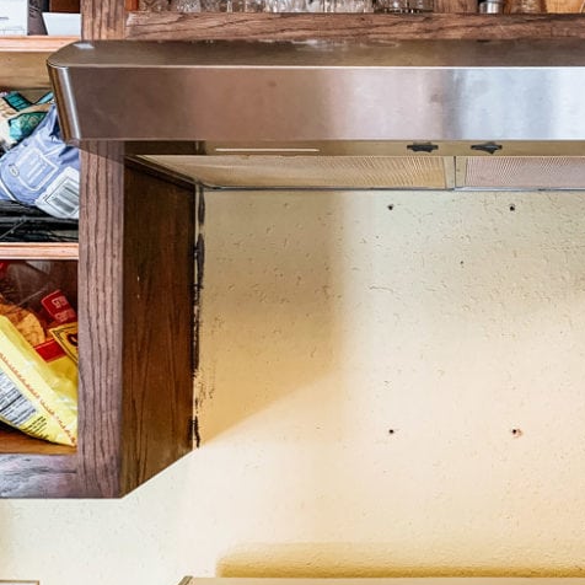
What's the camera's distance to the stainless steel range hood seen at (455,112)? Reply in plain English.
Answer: 1.29 metres or so.
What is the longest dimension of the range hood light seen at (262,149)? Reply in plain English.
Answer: Best guess, 0.12 metres.
